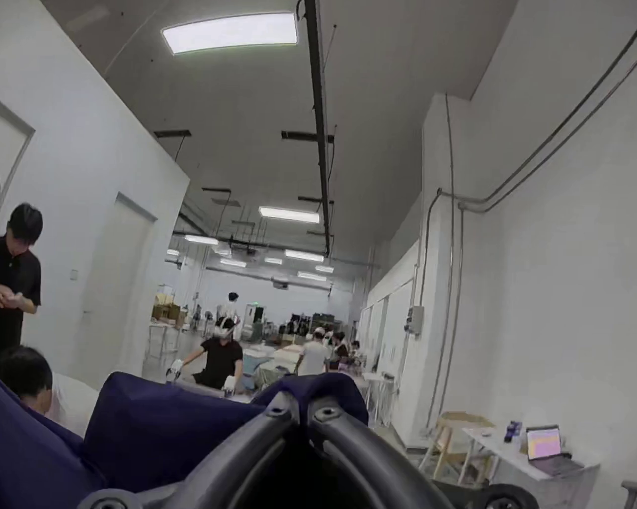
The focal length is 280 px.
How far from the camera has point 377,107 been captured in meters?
4.688

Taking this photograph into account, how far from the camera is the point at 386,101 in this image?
450.6 cm

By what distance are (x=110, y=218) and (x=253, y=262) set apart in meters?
5.546

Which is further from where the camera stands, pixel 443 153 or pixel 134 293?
pixel 443 153

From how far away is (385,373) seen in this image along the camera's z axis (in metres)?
4.387

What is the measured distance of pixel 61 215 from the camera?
171.4cm

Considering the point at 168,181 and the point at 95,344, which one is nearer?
the point at 95,344

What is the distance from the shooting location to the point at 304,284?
7.612 metres

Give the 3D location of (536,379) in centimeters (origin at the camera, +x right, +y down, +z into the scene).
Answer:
(183.6, 99.9, 174.5)

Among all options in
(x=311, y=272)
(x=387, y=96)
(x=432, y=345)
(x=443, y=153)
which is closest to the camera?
(x=432, y=345)

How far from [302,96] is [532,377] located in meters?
5.269

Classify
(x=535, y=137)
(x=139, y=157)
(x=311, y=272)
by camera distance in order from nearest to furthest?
(x=535, y=137) < (x=139, y=157) < (x=311, y=272)

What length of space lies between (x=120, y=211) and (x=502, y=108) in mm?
4792

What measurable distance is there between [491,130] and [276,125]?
4.164 meters

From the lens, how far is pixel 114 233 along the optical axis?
8.160ft

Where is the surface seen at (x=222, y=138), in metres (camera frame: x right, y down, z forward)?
(-2.271, -2.814, 6.185)

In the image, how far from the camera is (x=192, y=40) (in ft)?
5.829

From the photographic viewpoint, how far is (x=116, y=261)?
101.22 inches

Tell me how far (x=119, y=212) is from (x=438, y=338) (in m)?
3.874

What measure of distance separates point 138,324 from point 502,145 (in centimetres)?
513.2

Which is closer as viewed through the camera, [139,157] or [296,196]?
[139,157]

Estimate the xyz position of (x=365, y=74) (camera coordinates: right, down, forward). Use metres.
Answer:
(0.796, -2.943, 4.013)

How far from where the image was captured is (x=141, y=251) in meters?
3.036
